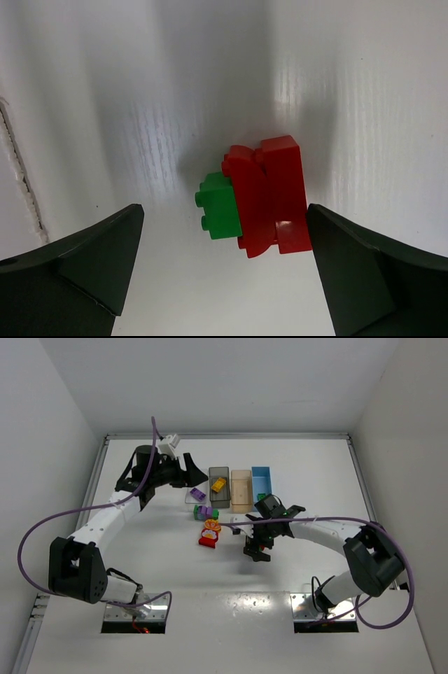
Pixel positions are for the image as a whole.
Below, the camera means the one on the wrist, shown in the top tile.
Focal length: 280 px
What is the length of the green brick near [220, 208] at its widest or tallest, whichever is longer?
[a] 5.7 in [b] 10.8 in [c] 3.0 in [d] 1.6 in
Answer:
d
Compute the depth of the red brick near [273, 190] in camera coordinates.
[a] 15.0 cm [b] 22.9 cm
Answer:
a
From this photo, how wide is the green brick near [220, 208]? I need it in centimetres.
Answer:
1.9 cm.
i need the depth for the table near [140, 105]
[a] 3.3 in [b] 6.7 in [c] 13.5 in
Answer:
b
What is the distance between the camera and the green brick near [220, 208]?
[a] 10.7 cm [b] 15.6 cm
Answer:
b
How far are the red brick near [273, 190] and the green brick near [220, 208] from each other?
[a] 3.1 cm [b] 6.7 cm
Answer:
a
